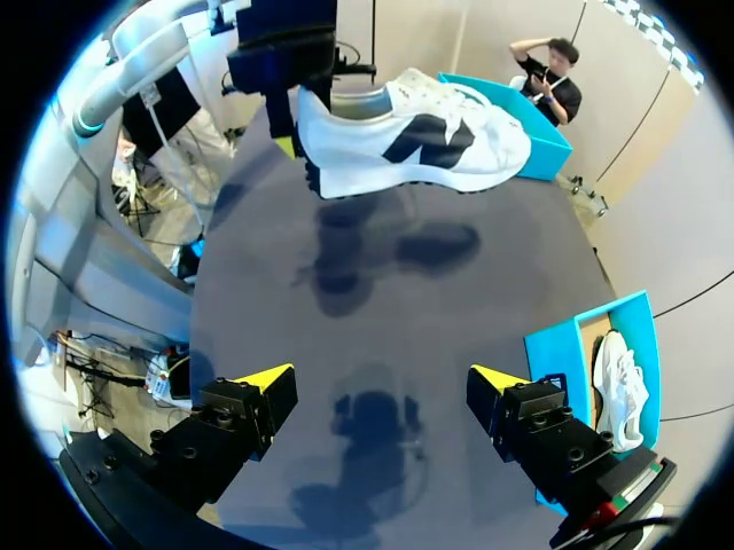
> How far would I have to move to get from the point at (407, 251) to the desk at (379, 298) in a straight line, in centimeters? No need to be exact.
11
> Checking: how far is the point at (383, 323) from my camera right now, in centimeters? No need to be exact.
39
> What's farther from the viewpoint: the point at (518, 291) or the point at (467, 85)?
point at (467, 85)
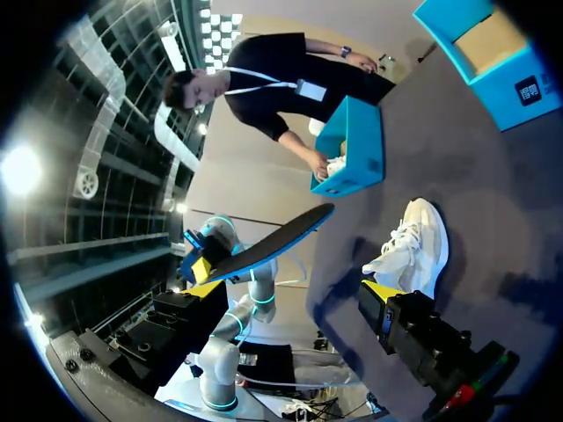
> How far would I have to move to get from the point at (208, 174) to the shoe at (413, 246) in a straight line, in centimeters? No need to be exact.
191
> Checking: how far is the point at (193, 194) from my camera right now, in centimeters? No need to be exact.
167
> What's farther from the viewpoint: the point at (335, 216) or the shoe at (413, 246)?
point at (335, 216)
